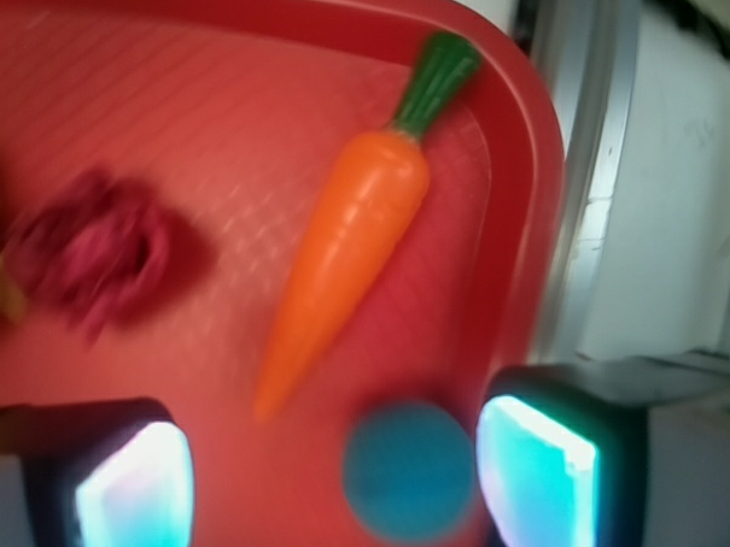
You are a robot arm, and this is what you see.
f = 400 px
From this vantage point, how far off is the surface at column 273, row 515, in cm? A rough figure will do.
It's about 13 centimetres away.
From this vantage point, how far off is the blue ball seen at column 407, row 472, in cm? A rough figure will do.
It's about 10 centimetres away.
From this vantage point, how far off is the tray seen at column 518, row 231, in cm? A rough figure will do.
It's about 12 centimetres away.
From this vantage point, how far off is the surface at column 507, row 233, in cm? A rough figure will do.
It's about 13 centimetres away.
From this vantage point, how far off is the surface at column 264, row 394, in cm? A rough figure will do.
It's about 12 centimetres away.
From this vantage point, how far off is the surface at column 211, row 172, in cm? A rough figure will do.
It's about 13 centimetres away.
